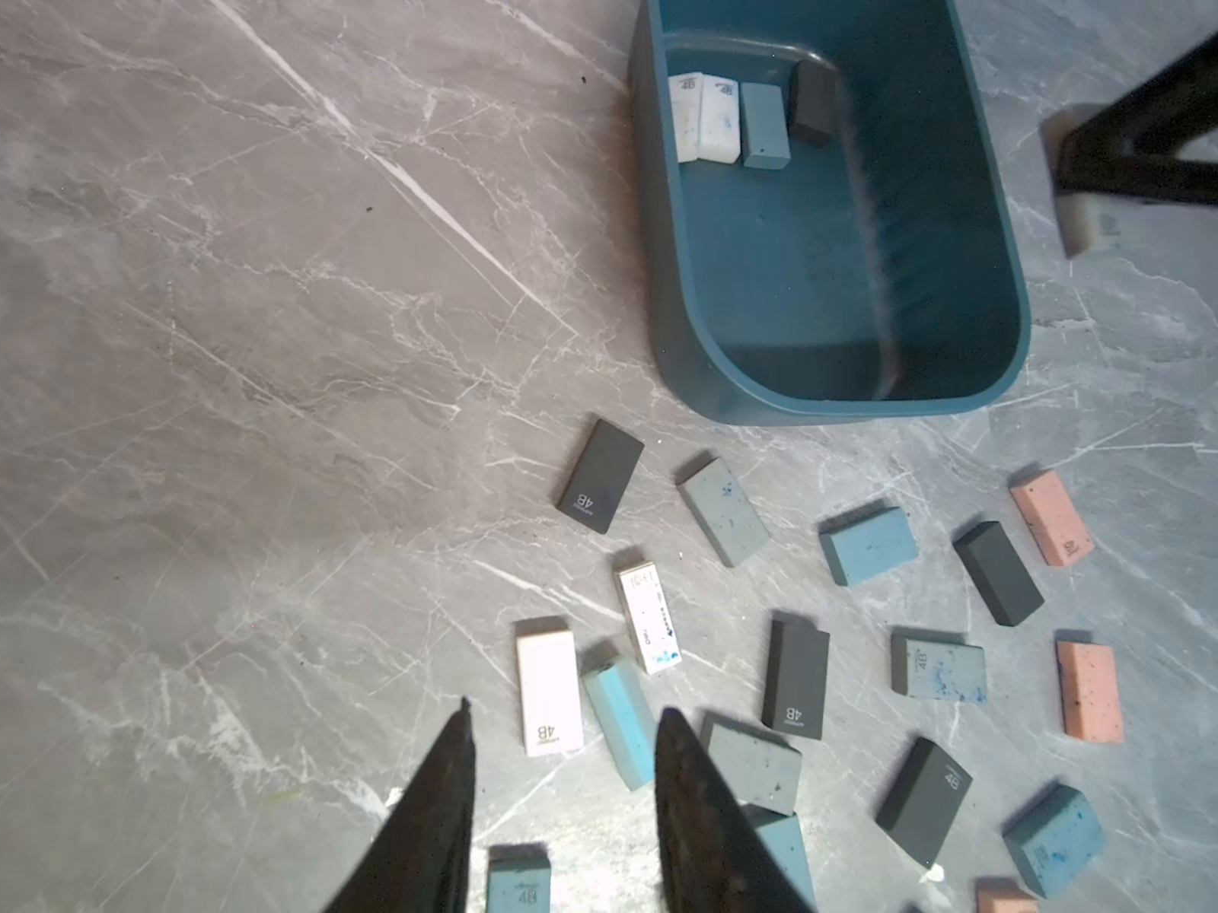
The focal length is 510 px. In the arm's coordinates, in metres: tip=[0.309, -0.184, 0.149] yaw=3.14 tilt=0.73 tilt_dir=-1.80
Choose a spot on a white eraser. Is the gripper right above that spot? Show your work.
White eraser: at (547, 651)
Where the gripper would land: (507, 647)
Error right in the image ≈ 0.016 m
Error up in the image ≈ -0.001 m
Image right, in the arm's axes = (cos(yaw), sin(yaw)) = (cos(3.14), sin(3.14)) = (-1.000, 0.002)
Image up, in the arm's axes = (-sin(yaw), cos(yaw)) = (-0.002, -1.000)
Move = error right × image right + error up × image up = 0.016 × (-1.000, 0.002) + (-0.001) × (-0.002, -1.000) = (-0.016, 0.001) m
New position = tip + move = (0.309, -0.184) + (-0.016, 0.001) = (0.293, -0.183) m
Distance to move = √((-0.016)² + 0.001²) = 0.016 m
Lined up (within 0.02 m)? 0.016 < 0.02, so yes
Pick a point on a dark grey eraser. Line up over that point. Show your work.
Dark grey eraser: at (795, 641)
Where the gripper would land: (507, 647)
Error right in the image ≈ 0.132 m
Error up in the image ≈ 0.000 m
Image right, in the arm's axes = (cos(yaw), sin(yaw)) = (cos(3.14), sin(3.14)) = (-1.000, 0.002)
Image up, in the arm's axes = (-sin(yaw), cos(yaw)) = (-0.002, -1.000)
Move = error right × image right + error up × image up = 0.132 × (-1.000, 0.002) + 0.000 × (-0.002, -1.000) = (-0.132, 0.000) m
New position = tip + move = (0.309, -0.184) + (-0.132, 0.000) = (0.177, -0.184) m
Distance to move = √((-0.132)² + 0.000²) = 0.132 m
Lined up to begin with (within 0.02 m)? 0.132 ≥ 0.02, so no
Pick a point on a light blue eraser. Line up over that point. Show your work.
Light blue eraser: at (872, 546)
Where the gripper would land: (507, 647)
Error right in the image ≈ 0.177 m
Error up in the image ≈ 0.041 m
Image right, in the arm's axes = (cos(yaw), sin(yaw)) = (cos(3.14), sin(3.14)) = (-1.000, 0.002)
Image up, in the arm's axes = (-sin(yaw), cos(yaw)) = (-0.002, -1.000)
Move = error right × image right + error up × image up = 0.177 × (-1.000, 0.002) + 0.041 × (-0.002, -1.000) = (-0.177, -0.041) m
New position = tip + move = (0.309, -0.184) + (-0.177, -0.041) = (0.132, -0.225) m
Distance to move = √((-0.177)² + (-0.041)²) = 0.182 m
Lined up to begin with (within 0.02 m)? 0.182 ≥ 0.02, so no
